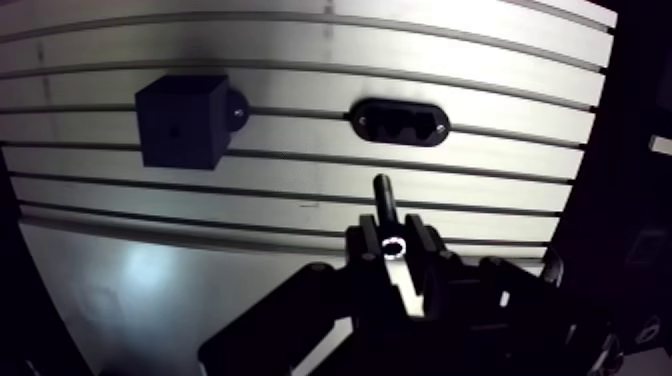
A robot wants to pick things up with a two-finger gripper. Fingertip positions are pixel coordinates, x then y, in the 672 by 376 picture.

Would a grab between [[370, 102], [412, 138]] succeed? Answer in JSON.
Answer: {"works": false, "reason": "too_narrow"}

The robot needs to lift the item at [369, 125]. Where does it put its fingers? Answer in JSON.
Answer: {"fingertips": [[399, 150], [405, 93]]}

